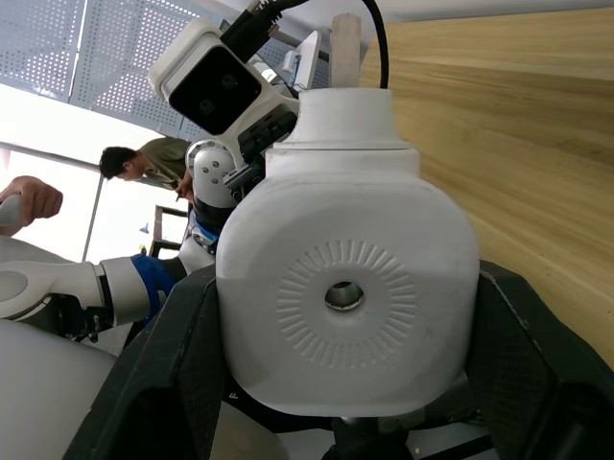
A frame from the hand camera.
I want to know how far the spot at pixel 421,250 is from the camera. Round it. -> 3 inches
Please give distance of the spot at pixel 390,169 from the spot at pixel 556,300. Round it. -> 10 inches
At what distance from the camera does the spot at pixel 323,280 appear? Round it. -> 3 inches
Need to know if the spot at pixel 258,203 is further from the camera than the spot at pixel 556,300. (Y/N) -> N
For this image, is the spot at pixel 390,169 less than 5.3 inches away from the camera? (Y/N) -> Y
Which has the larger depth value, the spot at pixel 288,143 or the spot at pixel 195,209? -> the spot at pixel 195,209
